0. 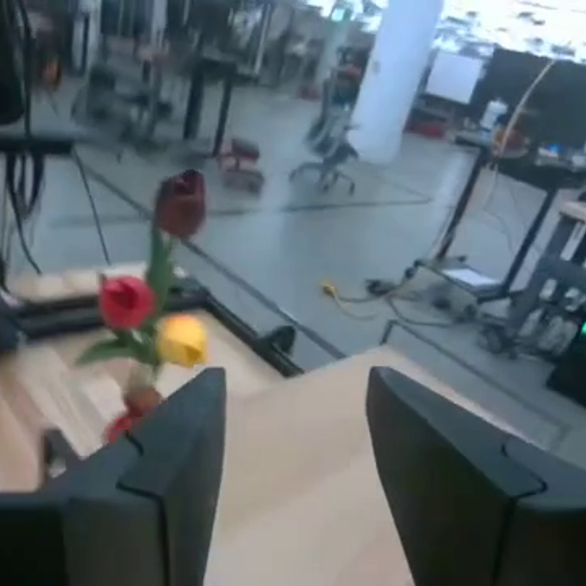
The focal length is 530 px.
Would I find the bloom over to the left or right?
Left
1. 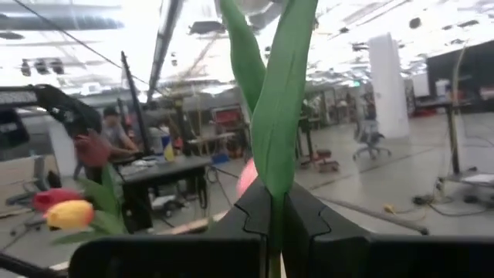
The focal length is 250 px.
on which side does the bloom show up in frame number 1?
Left
